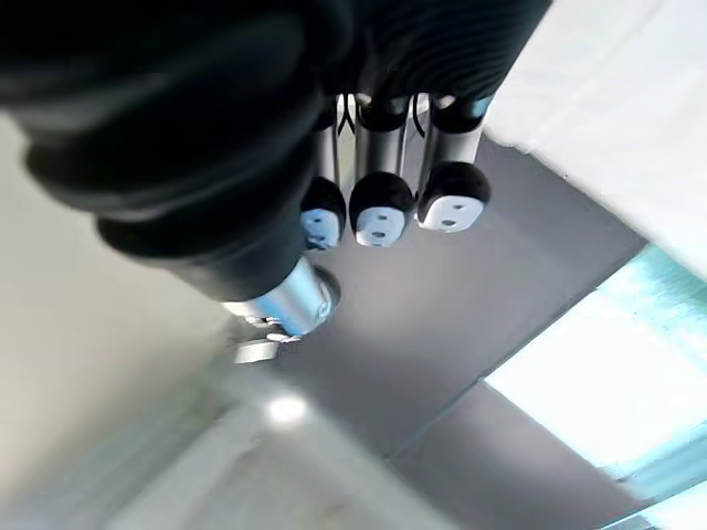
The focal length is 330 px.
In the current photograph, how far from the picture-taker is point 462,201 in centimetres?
14.0

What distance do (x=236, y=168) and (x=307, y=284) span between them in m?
0.09

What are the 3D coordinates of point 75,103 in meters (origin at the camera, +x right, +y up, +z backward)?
(-0.041, 0.027, -0.051)

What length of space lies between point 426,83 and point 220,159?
0.155 feet

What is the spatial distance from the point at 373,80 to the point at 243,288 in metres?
0.06

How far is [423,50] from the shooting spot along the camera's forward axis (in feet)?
0.21

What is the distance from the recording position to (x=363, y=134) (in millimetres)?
147

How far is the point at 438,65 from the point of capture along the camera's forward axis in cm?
6.9

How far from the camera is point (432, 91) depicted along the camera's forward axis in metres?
0.07

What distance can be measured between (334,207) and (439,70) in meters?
0.07

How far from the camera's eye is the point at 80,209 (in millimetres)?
65

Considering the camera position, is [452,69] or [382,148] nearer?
[452,69]

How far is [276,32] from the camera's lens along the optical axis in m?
0.05

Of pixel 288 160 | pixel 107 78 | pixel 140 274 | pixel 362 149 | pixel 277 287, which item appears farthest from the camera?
pixel 140 274

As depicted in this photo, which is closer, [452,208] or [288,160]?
[288,160]

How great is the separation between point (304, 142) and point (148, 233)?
0.04 meters

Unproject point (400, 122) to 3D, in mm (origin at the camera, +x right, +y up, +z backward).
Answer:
(25, 69, -148)

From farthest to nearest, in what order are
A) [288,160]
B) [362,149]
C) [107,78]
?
1. [362,149]
2. [288,160]
3. [107,78]

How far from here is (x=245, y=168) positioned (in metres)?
0.06

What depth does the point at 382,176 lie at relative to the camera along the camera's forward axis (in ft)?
0.50

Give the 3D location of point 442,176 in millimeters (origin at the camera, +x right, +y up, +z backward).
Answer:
(41, 43, -141)

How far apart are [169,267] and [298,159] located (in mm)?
40

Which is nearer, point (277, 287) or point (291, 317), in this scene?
point (277, 287)
